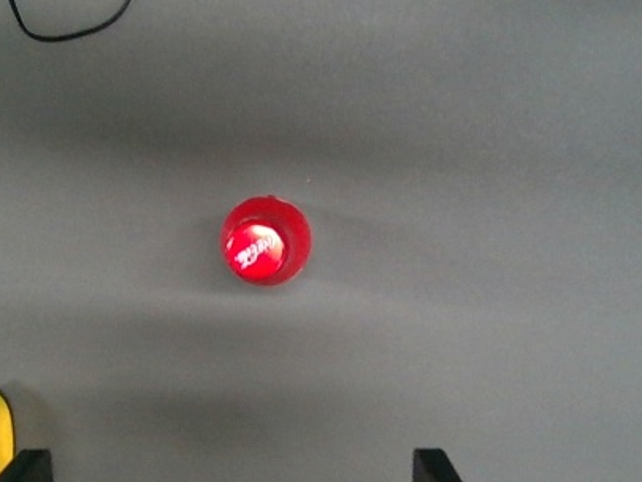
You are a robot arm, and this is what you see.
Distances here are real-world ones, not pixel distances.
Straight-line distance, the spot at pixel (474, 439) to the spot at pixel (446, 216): 16.7 cm.
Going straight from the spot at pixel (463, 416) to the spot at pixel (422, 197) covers 16.5 cm.
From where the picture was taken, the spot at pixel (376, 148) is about 44.8 cm away.
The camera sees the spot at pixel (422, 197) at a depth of 45.1 cm.
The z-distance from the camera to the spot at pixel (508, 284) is 45.7 cm.
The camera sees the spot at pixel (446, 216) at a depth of 45.2 cm.
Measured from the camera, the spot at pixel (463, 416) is 46.0 cm away.
